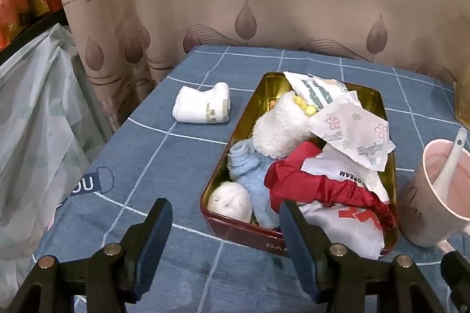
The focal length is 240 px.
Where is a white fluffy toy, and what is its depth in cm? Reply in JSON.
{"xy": [281, 128], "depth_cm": 21.1}
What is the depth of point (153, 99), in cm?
38.4
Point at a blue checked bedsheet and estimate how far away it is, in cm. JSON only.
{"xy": [223, 307], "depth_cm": 16.8}
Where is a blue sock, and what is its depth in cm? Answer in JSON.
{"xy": [247, 166], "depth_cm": 23.1}
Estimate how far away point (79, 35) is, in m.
0.444
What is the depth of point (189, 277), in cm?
19.1
